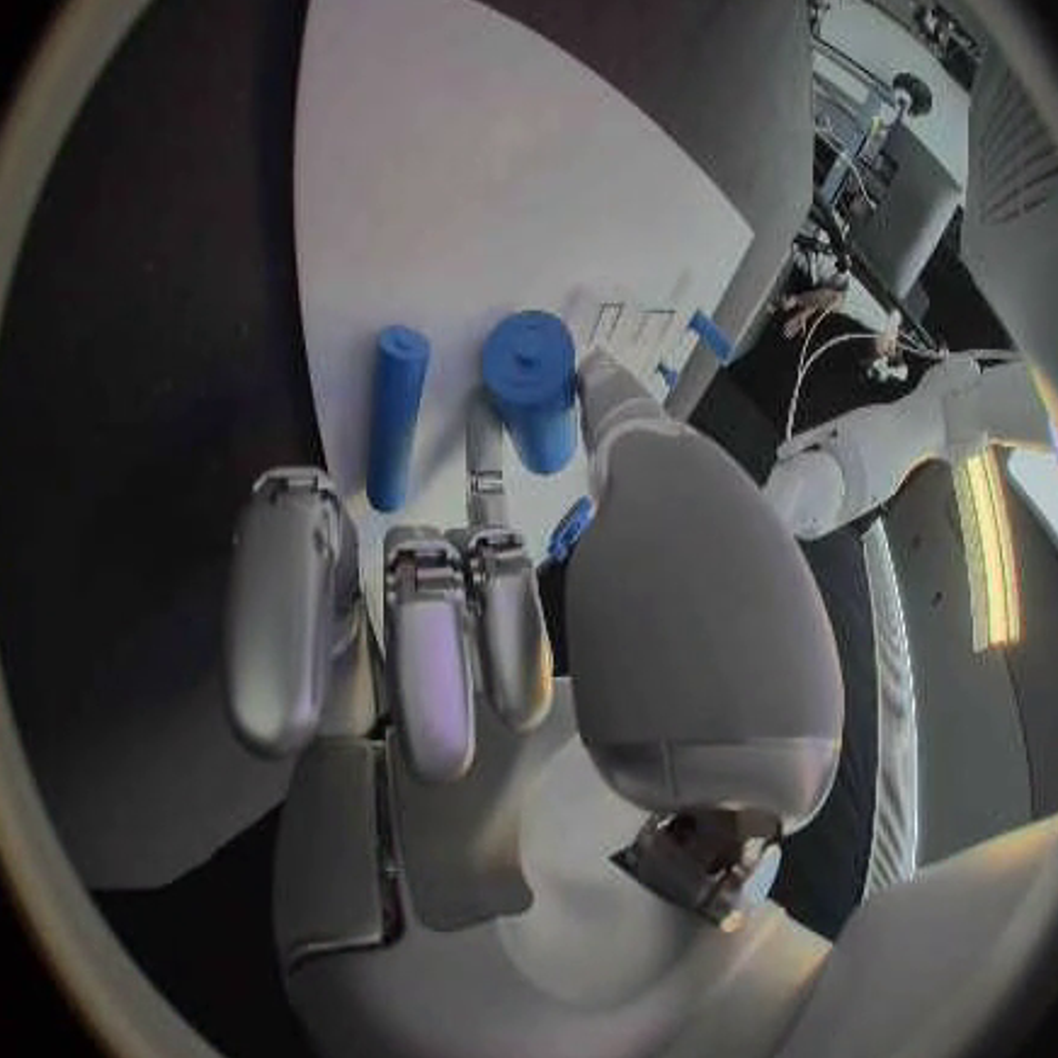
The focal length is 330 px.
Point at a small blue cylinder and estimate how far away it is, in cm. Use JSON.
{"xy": [401, 355], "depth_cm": 7.9}
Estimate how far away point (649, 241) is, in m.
0.15
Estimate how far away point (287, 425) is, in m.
0.07
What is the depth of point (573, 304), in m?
0.14
